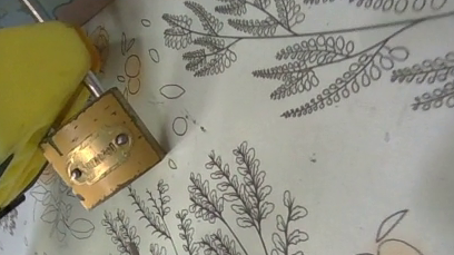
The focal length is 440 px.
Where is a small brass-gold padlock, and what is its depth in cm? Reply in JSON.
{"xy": [105, 147], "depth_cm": 12.6}
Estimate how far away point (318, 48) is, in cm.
9.3
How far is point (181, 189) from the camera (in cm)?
12.8
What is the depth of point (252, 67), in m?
0.107
